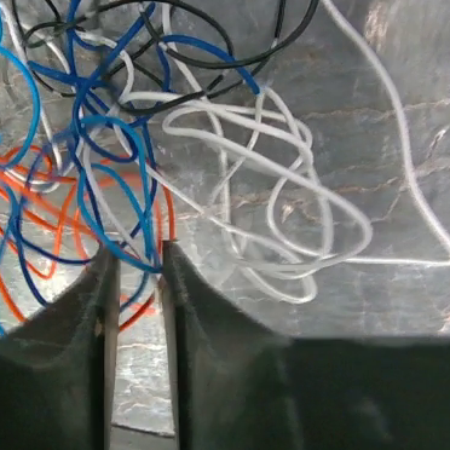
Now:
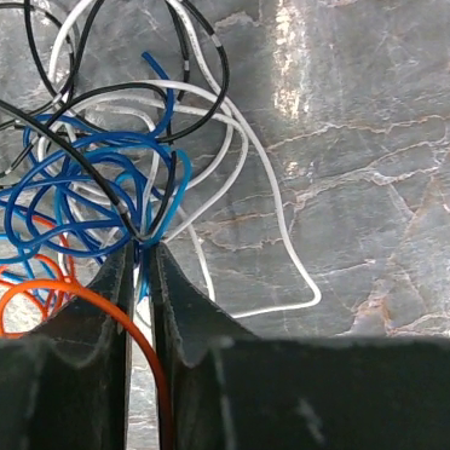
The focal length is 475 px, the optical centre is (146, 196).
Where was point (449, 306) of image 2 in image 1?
out of view
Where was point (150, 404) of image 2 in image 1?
hidden
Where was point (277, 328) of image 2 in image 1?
[354, 321]
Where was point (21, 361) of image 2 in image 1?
on the gripper
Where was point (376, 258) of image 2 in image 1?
out of view
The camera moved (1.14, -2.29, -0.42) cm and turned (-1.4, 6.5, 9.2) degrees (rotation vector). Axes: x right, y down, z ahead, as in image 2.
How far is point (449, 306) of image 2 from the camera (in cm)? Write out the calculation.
Same point in image 1: out of view, so can't triangulate
Depth ≈ 17.8 cm
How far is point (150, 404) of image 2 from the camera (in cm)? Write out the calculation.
Same point in image 1: hidden, so can't triangulate
Depth ≈ 23.9 cm
